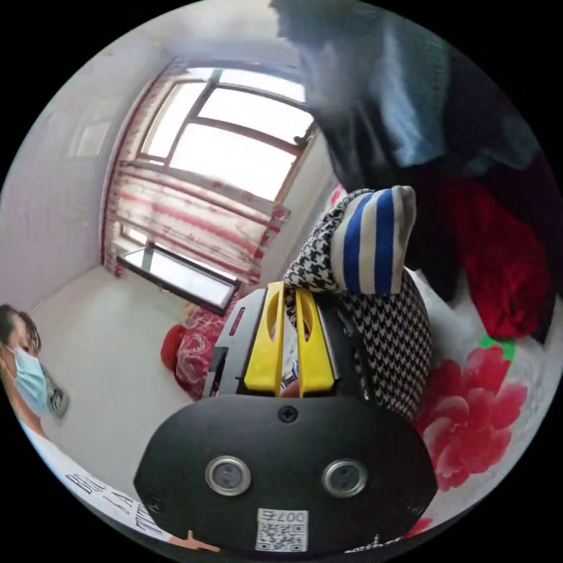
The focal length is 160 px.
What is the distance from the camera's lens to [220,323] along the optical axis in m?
1.652

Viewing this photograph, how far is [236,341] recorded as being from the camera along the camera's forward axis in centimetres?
7.7

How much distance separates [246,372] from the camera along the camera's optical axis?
0.065 meters

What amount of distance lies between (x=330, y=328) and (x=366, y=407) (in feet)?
0.143

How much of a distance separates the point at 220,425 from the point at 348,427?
0.042m

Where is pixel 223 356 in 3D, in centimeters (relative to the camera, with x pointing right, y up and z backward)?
(-2.8, -3.3, -7.2)

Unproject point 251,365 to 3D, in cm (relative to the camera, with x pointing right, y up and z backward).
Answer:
(-1.3, -3.4, -6.7)

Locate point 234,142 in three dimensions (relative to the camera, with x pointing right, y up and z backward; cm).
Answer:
(-54.3, 163.2, -137.7)

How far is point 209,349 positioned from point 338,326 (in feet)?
5.087

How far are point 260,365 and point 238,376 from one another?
1.1 cm

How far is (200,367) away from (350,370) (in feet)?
4.969

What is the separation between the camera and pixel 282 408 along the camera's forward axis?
4.7 cm

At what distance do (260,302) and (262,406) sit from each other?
0.061 metres

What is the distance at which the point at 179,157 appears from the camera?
1415mm

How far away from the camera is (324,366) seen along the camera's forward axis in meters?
0.066

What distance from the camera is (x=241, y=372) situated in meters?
0.064

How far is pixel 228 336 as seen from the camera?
0.263ft

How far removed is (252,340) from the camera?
0.078 m
